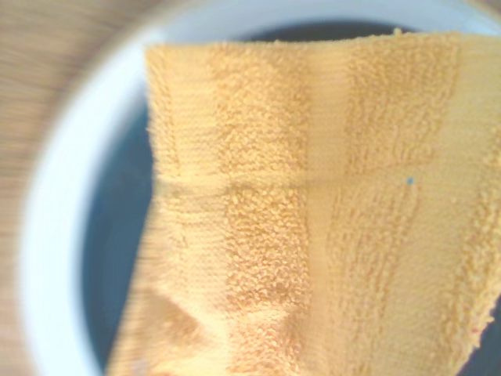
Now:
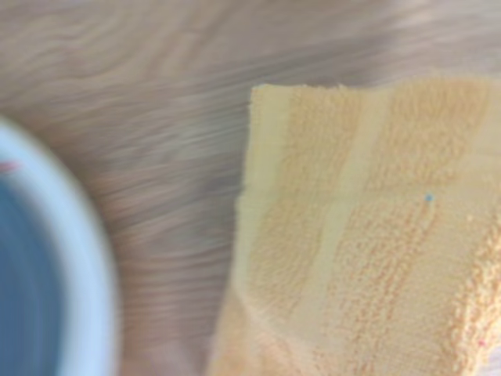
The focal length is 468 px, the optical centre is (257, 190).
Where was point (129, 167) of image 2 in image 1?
out of view
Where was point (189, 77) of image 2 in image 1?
out of view
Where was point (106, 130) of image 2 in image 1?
out of view
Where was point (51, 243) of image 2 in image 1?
out of view
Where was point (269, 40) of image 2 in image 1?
out of view
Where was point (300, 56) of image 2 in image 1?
out of view
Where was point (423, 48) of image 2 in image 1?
out of view
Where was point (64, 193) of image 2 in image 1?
out of view
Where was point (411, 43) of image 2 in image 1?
out of view
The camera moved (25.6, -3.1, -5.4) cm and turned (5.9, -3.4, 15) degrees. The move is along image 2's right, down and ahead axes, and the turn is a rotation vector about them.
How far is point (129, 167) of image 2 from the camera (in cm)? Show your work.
Same point in image 1: out of view, so can't triangulate
Depth ≈ 26.5 cm
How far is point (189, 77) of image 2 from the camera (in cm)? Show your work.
Same point in image 1: out of view, so can't triangulate
Depth ≈ 26.1 cm
